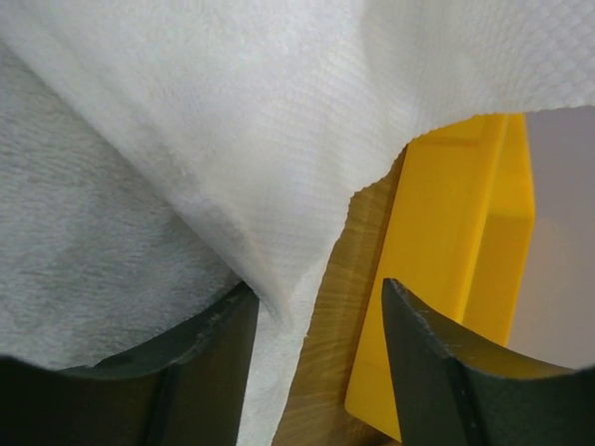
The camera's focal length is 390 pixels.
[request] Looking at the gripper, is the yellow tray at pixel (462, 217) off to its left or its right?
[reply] Right!
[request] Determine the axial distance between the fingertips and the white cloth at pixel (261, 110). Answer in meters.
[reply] 0.038 m ahead.
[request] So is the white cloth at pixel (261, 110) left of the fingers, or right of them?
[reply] Left, as far as I can tell.
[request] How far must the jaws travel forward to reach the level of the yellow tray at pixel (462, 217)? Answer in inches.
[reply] 2.9 in.
